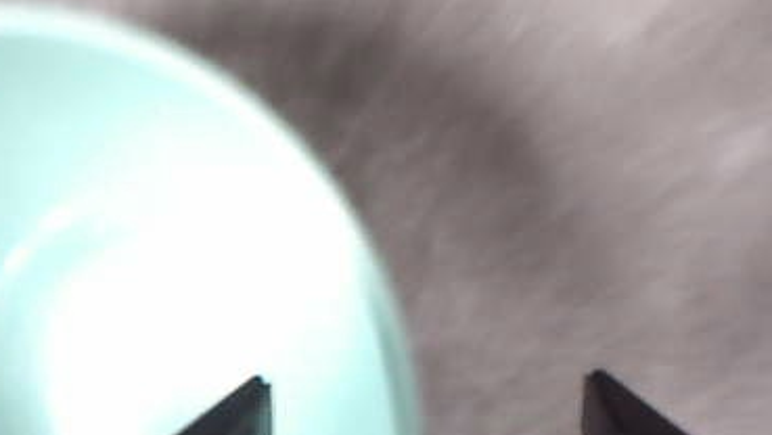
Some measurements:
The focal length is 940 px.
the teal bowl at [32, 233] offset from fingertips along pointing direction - 5 centimetres
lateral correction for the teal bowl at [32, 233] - left
